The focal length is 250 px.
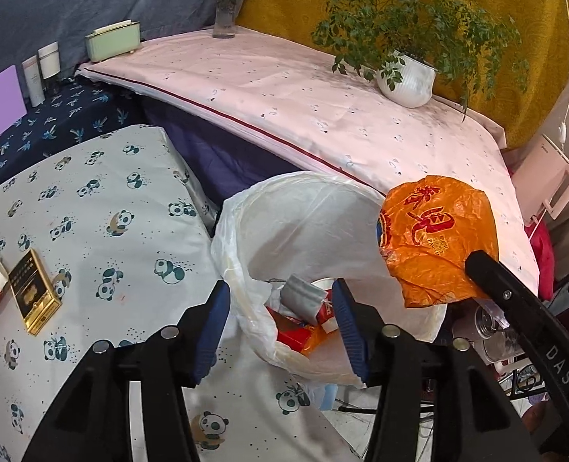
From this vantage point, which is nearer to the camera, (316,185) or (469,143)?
(316,185)

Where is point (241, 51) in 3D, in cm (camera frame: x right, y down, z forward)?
(-13.1, -55.0, 60.7)

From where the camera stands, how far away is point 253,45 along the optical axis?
68.8 cm

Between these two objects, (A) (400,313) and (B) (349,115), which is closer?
(A) (400,313)

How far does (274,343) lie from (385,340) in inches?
4.90

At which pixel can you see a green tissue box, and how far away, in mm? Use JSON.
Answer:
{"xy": [114, 41], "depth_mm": 466}

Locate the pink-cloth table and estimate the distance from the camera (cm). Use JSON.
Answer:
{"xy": [279, 91], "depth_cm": 42.4}

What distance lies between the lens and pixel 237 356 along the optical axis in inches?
7.05

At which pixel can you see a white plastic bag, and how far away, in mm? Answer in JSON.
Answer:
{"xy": [299, 216], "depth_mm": 352}

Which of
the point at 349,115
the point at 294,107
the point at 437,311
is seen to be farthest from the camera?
the point at 349,115

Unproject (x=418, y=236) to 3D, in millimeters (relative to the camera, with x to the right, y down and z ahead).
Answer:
(94, 4, 155)

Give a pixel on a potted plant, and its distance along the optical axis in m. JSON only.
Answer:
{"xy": [407, 79], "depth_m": 0.464}

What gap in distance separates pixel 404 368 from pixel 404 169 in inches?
13.17

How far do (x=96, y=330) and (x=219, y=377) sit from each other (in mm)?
120

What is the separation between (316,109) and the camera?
403 mm

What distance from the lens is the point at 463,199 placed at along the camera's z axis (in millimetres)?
149

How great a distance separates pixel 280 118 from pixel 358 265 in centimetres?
25.7

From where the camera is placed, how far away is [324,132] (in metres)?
0.340

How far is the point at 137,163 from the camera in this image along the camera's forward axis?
294mm

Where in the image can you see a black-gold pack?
(35, 292)

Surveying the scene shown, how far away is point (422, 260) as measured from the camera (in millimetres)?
144

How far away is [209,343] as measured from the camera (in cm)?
8.3

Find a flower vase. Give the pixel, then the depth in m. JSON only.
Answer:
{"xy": [231, 11], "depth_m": 0.680}
